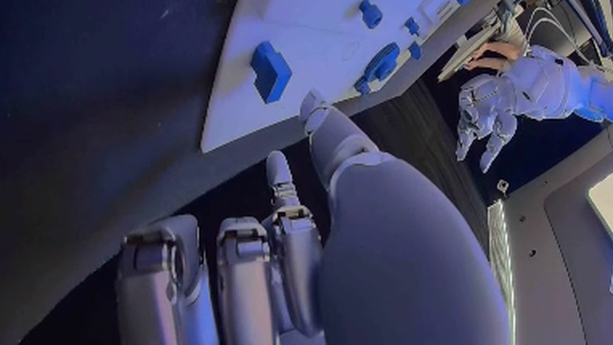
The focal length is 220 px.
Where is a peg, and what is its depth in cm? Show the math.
Position in the image: (271, 71)
Edge pixels: (257, 46), (281, 95)
Size in pixels = sqrt((281 - 257)**2 + (95 - 46)**2) = 55 px
Physical size ~ 3.0 cm
Distance = focal length * physical size / size in pixels = 220 * 3.0 / 55 = 12.0 cm
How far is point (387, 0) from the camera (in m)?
0.14
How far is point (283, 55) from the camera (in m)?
0.14
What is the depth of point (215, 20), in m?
0.09
